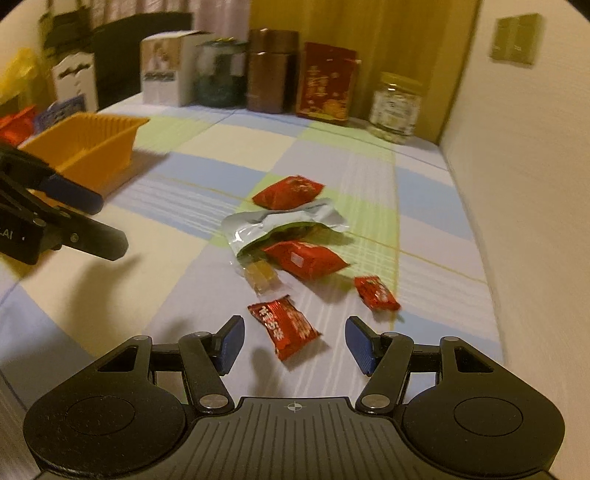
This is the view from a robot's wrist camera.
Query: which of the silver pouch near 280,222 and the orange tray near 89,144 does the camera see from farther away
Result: orange tray
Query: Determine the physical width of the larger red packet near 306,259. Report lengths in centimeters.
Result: 2.9
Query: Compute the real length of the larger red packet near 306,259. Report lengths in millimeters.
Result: 66
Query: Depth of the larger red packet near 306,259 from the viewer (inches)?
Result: 8.4
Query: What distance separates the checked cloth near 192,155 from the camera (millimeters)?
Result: 377
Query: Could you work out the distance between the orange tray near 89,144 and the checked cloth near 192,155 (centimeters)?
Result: 22.1
